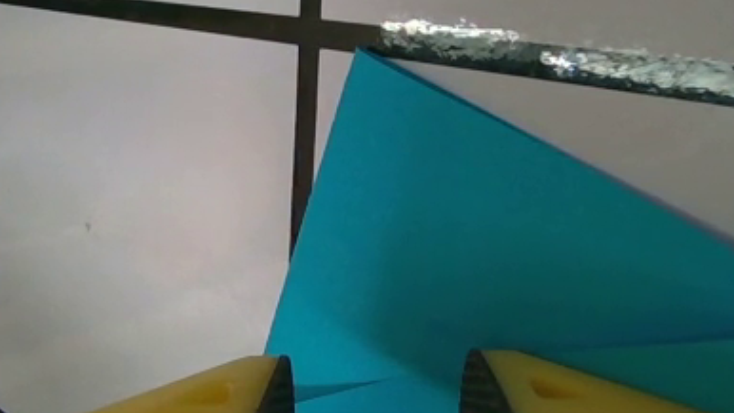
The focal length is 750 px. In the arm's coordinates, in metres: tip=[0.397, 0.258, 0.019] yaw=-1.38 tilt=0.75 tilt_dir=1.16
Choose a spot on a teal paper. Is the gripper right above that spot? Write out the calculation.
Teal paper: pixel (457, 235)
Where the gripper would land: (411, 375)
Error right in the picture ≈ 0.008 m
Error up in the picture ≈ 0.020 m
Picture right, in the arm's axes = (cos(yaw), sin(yaw)) = (cos(-1.38), sin(-1.38)) = (0.190, -0.982)
Picture up, in the arm's axes = (-sin(yaw), cos(yaw)) = (0.982, 0.190)
Move = error right * picture right + error up * picture up = 0.008 * (0.190, -0.982) + 0.020 * (0.982, 0.190) = (0.021, -0.004) m
Target = tip + move = (0.397, 0.258) + (0.021, -0.004) = (0.418, 0.254) m
Distance to move = sqrt(0.021^2 + (-0.004)^2) = 0.021 m
Lined up (within 0.02 m)? 0.021 >= 0.02, so no
